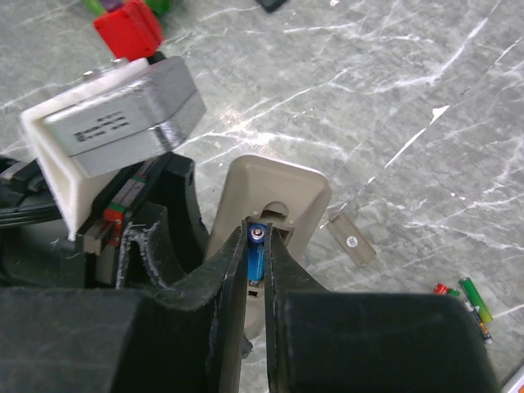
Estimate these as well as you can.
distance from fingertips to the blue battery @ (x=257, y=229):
0.2 inches
